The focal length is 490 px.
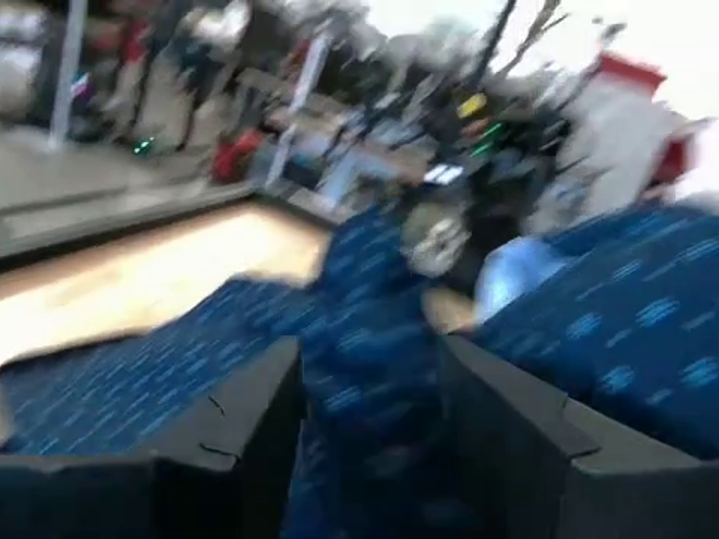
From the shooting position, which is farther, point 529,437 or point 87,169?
point 87,169

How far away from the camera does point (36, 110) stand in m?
3.35

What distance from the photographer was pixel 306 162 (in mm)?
2997

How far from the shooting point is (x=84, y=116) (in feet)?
11.45

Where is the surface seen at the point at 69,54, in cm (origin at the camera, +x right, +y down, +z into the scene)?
(-198.7, -147.5, 315.1)

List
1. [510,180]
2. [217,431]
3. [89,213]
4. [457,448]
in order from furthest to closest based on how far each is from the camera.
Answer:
[89,213] → [510,180] → [457,448] → [217,431]

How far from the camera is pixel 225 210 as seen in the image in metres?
0.71

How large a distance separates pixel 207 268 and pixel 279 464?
464 mm

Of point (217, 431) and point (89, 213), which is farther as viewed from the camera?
point (89, 213)

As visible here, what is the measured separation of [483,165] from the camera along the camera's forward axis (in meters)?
0.58

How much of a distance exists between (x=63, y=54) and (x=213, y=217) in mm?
3401

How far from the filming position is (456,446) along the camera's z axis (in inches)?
3.72

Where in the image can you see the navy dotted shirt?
(364, 373)

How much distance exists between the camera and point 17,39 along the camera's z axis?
3206 mm

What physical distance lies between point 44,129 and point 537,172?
382.4 centimetres

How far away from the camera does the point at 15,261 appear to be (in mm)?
381

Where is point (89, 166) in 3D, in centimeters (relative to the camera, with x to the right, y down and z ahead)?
(-176.9, -67.2, 302.2)

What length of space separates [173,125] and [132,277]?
164.80 inches
